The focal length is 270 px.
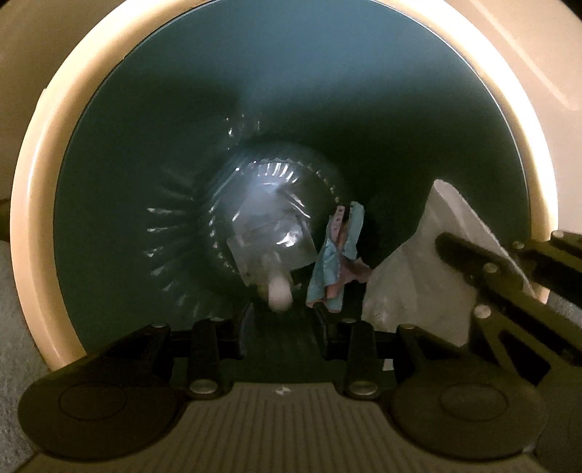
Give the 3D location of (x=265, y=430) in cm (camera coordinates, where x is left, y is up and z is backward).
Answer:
(0.4, -3.9, -4.6)

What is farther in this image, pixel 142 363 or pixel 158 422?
pixel 142 363

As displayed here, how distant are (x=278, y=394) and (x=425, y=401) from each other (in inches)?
1.41

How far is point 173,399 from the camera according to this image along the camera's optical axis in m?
0.053

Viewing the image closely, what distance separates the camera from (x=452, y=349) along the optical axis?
0.242 feet

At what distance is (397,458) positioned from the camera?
35 millimetres

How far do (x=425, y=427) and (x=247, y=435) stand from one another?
0.037 metres

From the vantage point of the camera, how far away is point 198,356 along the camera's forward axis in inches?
3.11

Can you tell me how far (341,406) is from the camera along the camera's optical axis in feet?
0.174

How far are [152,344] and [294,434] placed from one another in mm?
61

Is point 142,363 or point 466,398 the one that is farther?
point 142,363

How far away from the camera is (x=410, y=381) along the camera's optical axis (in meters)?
0.059

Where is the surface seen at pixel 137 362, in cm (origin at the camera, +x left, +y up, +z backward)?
(4.4, -3.6, -6.7)

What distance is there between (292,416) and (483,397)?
0.048 m

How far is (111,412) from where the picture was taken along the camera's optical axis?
4.3cm

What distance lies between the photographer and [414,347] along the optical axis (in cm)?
7.9

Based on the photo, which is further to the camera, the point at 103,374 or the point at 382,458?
the point at 103,374

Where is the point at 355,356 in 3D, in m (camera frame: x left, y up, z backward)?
(-0.023, -0.036, -0.079)

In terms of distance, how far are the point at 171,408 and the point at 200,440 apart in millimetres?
12

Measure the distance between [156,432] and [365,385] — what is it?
52mm

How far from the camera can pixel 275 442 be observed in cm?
4.2
